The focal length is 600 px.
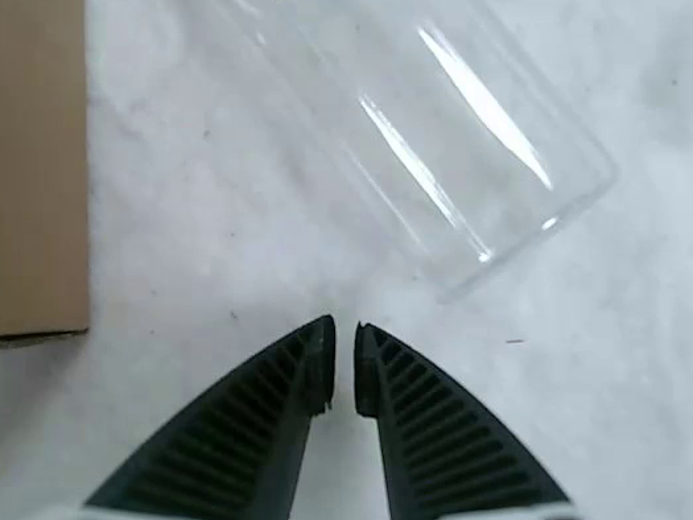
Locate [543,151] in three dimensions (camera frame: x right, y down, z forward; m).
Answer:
(0.052, -0.029, 0.158)

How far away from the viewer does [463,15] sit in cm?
15.6

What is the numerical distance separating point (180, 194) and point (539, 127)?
0.319ft

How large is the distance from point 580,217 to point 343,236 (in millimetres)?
62

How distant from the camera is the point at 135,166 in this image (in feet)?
0.54

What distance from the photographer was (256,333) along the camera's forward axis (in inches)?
6.32

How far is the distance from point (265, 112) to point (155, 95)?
0.03 metres

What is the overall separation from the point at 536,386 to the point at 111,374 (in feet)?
0.37

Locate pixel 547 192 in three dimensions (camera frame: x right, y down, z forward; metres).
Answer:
(0.053, -0.018, 0.158)

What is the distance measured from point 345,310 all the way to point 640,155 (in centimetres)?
8.7

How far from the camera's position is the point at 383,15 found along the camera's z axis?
15.9 centimetres

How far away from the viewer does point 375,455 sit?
160mm

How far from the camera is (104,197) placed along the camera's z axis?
16.6 cm

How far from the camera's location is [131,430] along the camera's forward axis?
0.16 meters

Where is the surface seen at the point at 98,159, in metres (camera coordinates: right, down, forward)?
(-0.068, -0.028, 0.167)

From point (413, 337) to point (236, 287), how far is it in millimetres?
49

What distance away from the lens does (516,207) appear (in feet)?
0.52

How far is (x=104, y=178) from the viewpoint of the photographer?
0.17 meters
